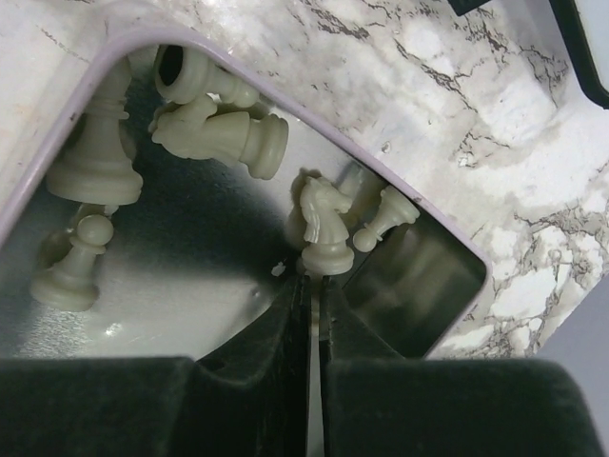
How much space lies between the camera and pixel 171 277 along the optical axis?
0.134 meters

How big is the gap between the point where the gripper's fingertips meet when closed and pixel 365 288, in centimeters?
2.3

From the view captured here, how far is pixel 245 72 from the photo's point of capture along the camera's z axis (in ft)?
0.330

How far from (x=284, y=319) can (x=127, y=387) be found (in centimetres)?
6.7

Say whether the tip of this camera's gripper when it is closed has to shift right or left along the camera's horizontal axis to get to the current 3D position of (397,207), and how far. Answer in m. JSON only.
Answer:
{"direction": "right", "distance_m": 0.027}

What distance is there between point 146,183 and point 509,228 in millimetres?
166

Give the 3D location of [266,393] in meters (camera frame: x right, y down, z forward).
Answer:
(-0.005, 0.022, 0.054)

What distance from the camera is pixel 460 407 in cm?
3.1

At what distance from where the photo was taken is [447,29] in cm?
13.0

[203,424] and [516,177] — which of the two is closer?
[203,424]

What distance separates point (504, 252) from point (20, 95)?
0.205 m

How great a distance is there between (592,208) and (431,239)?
5.56 inches

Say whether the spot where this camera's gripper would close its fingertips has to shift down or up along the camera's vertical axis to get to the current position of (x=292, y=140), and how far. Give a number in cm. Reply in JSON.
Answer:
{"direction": "up", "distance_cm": 4.7}

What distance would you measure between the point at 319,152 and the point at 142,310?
0.250ft

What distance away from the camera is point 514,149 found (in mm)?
171

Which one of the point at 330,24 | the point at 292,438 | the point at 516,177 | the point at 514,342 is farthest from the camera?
the point at 514,342

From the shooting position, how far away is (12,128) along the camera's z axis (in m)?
0.099

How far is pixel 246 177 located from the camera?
0.419 feet

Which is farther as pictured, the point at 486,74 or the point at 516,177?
the point at 516,177

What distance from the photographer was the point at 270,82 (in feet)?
0.383

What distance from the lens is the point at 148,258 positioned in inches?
5.00

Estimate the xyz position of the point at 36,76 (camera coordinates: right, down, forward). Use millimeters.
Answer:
(-60, -34, 96)

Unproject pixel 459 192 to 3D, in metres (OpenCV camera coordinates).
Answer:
(0.065, -0.015, 0.170)

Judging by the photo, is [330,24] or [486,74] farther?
[486,74]

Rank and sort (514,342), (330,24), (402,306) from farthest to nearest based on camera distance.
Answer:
(514,342) > (402,306) > (330,24)

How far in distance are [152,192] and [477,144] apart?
12.1 centimetres

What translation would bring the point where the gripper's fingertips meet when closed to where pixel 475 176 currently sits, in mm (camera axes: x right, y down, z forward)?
(67, -42, 20)
